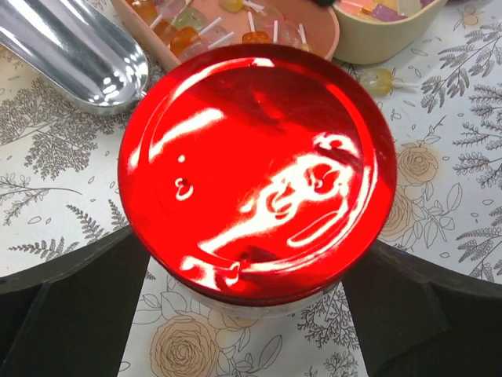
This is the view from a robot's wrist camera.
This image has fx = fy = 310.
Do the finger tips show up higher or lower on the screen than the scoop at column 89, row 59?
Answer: Lower
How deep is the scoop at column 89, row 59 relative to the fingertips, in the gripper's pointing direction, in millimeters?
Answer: 118mm
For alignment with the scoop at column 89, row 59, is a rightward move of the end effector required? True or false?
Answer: False
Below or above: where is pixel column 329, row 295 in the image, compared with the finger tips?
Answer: Below
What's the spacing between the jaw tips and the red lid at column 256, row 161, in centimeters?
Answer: 7.6cm
